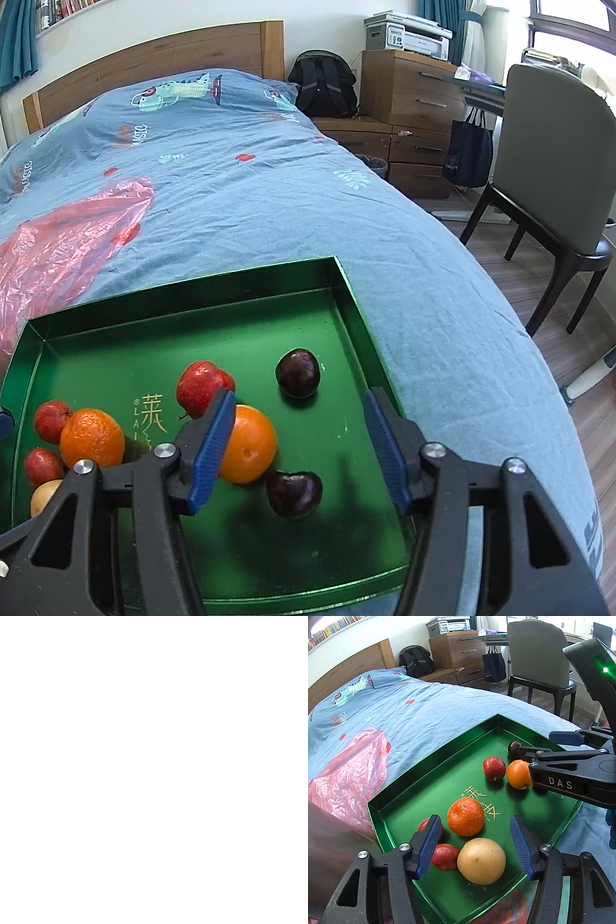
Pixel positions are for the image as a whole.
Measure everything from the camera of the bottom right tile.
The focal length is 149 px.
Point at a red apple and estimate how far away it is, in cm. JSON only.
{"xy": [494, 768], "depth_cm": 20.2}
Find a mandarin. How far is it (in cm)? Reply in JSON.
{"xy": [464, 817], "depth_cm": 15.7}
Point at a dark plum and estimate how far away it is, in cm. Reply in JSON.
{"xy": [512, 748], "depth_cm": 23.0}
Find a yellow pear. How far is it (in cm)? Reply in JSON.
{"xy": [481, 860], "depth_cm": 12.5}
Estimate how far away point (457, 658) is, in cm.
111.0
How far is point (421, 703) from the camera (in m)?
0.462
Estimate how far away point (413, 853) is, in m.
0.075
